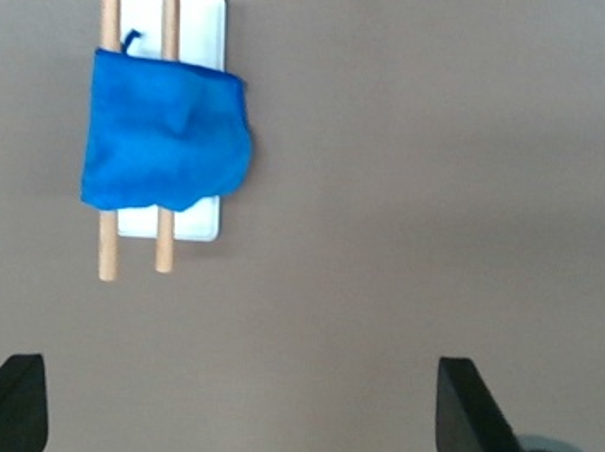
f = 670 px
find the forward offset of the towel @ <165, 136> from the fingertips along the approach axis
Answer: 37.5cm
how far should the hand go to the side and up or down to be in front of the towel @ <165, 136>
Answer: left: 8.5cm and up: 3.9cm
